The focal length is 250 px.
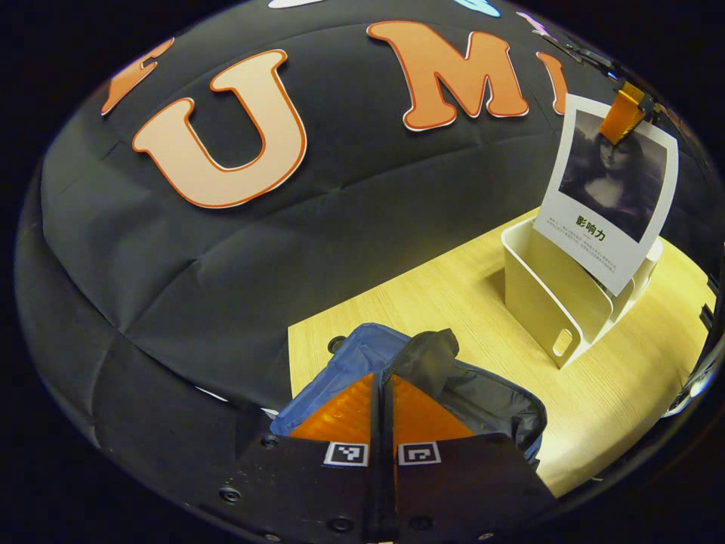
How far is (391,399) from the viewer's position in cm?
10.4

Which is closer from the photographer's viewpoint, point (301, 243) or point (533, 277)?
point (533, 277)

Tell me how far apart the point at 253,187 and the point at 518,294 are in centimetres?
54.5

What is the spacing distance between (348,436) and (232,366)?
63.6 cm

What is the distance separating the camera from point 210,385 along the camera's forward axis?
0.490m

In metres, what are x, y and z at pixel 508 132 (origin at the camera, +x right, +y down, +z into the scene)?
(0.366, -0.410, 0.434)

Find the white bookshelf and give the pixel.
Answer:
(556,295)

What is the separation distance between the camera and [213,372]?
1.665 feet

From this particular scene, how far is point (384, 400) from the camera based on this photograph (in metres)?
0.106

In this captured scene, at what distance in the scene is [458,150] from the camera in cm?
44.7

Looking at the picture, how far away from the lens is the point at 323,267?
576 mm

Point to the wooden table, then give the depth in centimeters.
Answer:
(435, 295), 57.3 centimeters

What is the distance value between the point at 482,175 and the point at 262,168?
50.3 centimetres

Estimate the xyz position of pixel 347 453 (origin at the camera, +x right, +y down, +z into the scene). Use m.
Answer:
(-0.006, 0.069, 0.059)

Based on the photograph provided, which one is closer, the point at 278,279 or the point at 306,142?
the point at 306,142

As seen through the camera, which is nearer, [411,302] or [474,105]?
[474,105]

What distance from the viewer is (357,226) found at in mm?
526

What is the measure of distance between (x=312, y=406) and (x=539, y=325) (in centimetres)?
42.5

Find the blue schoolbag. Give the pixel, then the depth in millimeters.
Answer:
(352, 363), 386 millimeters

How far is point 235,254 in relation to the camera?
47.7cm
